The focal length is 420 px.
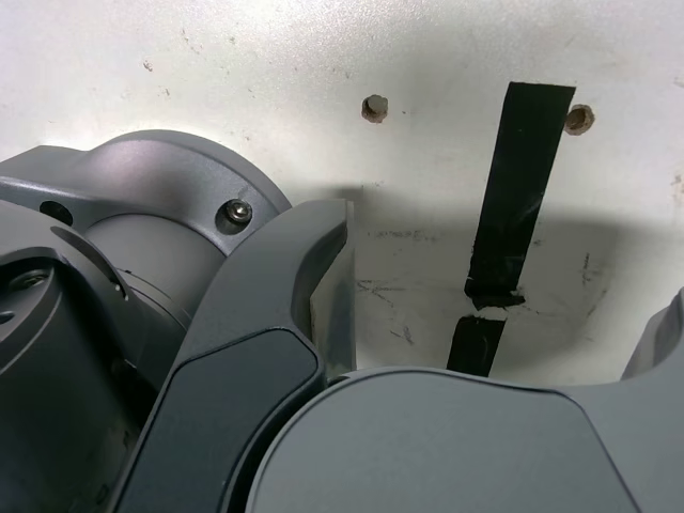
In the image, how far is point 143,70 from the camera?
0.451ft

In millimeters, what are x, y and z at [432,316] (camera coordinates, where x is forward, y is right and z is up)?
(177, 40, -25)

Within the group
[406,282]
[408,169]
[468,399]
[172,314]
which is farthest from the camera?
[406,282]

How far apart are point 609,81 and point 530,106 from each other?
0.071 ft

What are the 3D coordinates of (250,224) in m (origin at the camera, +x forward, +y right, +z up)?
(0.143, -0.030, 0.011)

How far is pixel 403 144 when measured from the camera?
0.455ft

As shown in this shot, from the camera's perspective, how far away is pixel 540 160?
134mm

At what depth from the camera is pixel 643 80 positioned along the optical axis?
118mm

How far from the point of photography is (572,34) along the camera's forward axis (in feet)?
0.376

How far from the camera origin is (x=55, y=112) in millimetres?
151

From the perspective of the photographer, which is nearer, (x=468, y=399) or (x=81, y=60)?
(x=468, y=399)

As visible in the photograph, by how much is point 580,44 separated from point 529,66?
0.045ft

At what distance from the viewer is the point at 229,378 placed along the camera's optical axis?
0.068m

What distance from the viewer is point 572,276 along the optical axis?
0.516 feet

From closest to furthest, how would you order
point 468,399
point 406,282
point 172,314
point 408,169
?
point 468,399, point 172,314, point 408,169, point 406,282

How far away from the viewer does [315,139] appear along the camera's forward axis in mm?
142

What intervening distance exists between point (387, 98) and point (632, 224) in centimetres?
9.5

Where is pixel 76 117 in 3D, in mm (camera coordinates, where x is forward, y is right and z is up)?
(151, -96, 51)

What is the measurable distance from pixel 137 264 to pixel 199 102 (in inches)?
2.31

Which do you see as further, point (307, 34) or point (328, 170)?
point (328, 170)

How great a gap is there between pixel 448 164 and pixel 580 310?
3.29 inches

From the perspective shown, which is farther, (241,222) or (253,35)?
(241,222)

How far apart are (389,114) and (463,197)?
3.9 cm
